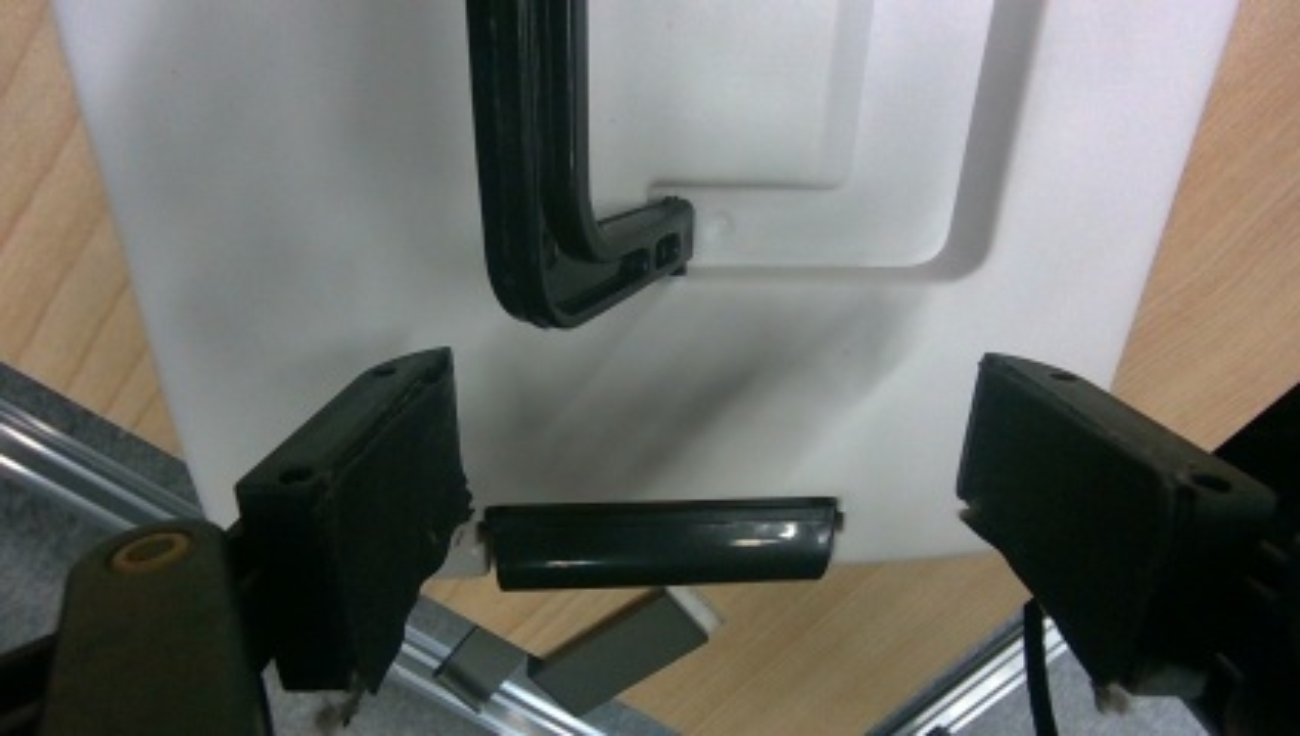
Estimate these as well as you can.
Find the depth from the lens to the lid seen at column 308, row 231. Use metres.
0.105 metres, roughly.
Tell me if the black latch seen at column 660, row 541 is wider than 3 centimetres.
Nope
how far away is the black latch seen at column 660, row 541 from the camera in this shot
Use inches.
About 5.0 inches from the camera.
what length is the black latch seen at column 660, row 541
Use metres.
I'd put the black latch seen at column 660, row 541 at 0.066 metres.
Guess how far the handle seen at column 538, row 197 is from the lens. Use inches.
2.6 inches, roughly.
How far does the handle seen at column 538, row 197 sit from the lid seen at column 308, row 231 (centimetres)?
Around 5.8 centimetres.
